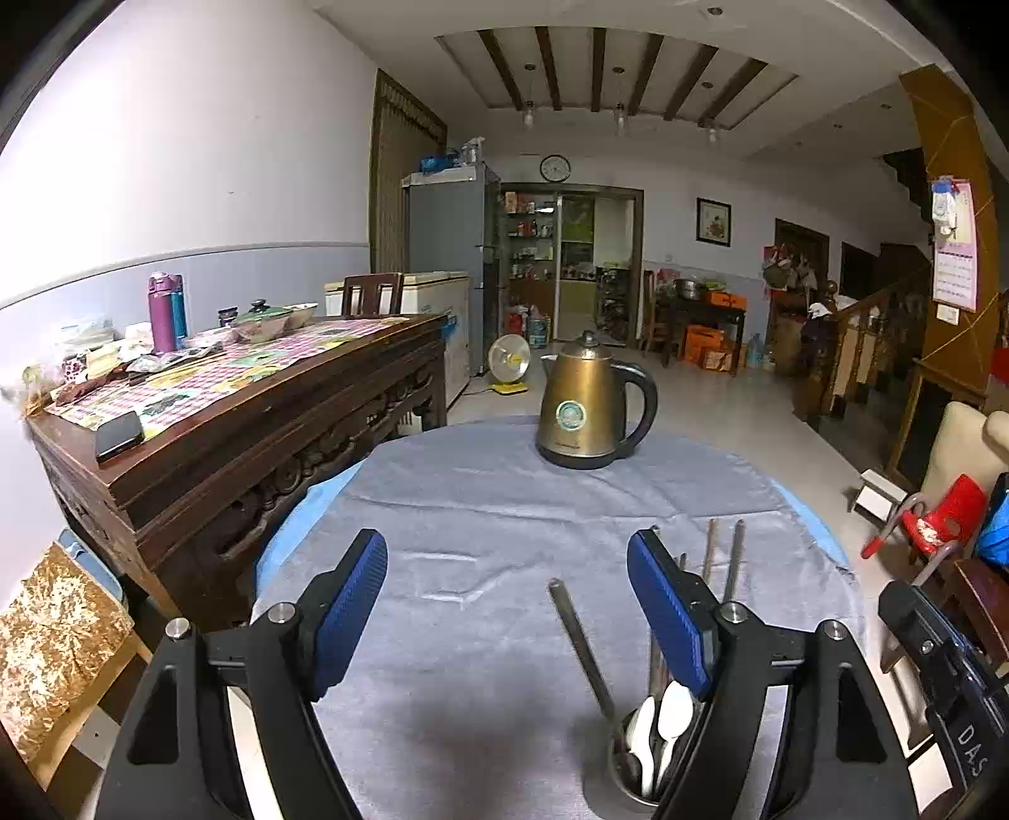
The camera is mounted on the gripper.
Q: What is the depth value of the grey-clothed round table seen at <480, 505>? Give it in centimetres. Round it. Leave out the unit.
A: 56
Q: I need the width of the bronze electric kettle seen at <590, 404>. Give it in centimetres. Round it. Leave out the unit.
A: 20
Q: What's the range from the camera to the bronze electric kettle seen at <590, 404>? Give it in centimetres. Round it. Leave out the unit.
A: 63
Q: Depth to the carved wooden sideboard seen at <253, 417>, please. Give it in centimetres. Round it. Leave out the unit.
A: 42
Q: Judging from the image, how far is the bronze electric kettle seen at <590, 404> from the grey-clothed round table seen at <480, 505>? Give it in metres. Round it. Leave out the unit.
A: 0.24
